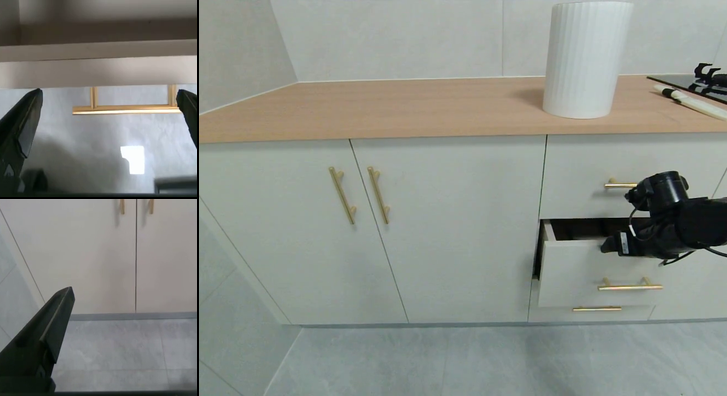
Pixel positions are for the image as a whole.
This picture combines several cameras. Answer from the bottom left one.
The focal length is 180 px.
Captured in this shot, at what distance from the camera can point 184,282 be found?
2.240 feet

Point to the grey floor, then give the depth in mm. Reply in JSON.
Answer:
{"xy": [133, 352], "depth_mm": 816}

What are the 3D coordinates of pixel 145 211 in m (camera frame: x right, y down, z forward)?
(0.141, -0.257, 0.518)

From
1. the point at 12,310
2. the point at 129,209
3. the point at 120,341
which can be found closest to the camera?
the point at 129,209

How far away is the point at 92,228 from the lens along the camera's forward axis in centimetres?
57.7

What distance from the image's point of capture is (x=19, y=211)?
56.9 cm

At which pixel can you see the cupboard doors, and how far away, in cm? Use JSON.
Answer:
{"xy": [136, 248], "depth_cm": 60.6}

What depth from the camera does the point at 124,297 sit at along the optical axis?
0.772 meters

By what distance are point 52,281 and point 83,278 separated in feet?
0.418

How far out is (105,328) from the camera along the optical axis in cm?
92.7

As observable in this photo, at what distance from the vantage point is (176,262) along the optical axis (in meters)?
0.621

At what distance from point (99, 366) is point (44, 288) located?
0.410m

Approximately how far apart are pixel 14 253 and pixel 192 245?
618mm

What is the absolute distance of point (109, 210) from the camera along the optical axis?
1.742ft

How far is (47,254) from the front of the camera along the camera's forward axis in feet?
2.174

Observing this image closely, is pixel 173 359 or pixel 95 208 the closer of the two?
pixel 95 208

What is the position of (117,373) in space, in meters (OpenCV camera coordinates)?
(0.082, 0.330, 0.762)

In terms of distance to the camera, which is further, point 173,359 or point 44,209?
point 173,359

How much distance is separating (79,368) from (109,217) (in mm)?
625
